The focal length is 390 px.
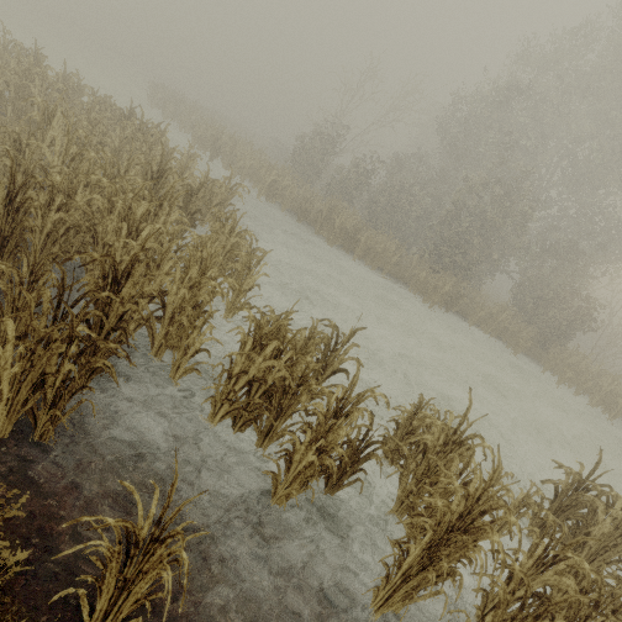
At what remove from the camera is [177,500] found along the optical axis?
3.96 metres

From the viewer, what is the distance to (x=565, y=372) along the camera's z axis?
59.1 feet

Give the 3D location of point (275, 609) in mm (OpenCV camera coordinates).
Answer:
(-309, 2686, 3459)

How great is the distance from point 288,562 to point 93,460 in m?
2.18

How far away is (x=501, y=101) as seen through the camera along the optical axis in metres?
20.4

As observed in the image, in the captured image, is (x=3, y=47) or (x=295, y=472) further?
(x=3, y=47)

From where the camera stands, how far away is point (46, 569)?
294 cm

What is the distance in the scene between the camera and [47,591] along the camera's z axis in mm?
2826

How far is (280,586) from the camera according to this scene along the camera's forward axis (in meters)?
3.65

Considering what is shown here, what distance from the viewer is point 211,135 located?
80.7 ft

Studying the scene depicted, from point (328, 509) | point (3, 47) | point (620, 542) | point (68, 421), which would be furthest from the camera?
point (3, 47)

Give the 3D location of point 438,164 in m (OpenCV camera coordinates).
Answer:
(9.38, -10.62, 28.77)

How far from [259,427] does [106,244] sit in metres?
3.39

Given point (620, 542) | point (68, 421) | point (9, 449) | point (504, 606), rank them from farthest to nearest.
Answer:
point (620, 542)
point (68, 421)
point (9, 449)
point (504, 606)

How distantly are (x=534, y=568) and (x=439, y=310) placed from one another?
16.7 meters

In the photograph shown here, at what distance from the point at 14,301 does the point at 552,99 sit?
85.5 ft

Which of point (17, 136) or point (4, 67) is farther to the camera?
point (4, 67)

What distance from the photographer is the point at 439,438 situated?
4.76 meters

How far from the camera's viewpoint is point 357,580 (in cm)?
412

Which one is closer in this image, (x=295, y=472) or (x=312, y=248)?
(x=295, y=472)

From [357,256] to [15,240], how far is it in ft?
51.9

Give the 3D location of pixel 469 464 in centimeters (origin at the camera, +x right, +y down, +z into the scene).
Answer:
(191, 184, 454)

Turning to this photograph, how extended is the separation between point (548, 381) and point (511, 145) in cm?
1225
